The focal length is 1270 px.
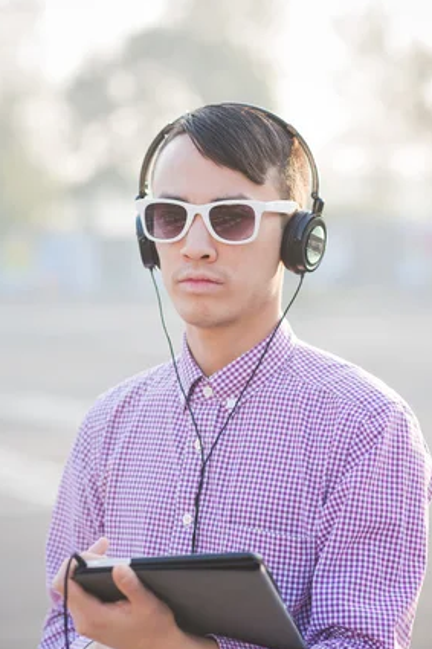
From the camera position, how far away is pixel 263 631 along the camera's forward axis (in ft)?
6.26

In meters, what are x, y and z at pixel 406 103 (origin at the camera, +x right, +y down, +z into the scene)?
(8.97, -10.40, 59.95)

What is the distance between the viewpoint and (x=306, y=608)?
82.5 inches

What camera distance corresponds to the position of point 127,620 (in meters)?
1.84

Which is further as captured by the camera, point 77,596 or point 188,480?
point 188,480

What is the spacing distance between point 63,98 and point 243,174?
209 ft

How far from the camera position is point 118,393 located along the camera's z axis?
95.4 inches

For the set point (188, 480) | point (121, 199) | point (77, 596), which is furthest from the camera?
point (121, 199)

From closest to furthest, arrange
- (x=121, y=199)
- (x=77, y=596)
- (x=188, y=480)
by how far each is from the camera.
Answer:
(x=77, y=596) → (x=188, y=480) → (x=121, y=199)

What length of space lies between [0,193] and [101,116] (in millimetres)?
6715

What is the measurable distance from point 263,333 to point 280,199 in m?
0.24

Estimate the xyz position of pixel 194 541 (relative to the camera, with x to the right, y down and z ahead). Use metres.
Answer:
(-0.04, 0.37, 2.16)

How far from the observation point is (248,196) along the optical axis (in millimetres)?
2229

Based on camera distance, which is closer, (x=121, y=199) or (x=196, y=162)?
(x=196, y=162)

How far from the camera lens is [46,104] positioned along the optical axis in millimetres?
65867

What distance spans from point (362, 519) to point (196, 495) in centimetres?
31

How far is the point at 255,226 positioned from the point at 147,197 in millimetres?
268

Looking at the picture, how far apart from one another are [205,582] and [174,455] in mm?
470

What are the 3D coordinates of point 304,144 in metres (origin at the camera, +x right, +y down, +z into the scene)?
(0.16, -0.33, 2.36)

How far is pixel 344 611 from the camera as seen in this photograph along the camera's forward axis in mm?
1975

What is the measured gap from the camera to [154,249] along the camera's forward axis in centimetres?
266

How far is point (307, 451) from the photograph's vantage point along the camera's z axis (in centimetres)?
213

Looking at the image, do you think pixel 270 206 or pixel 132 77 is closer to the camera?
pixel 270 206
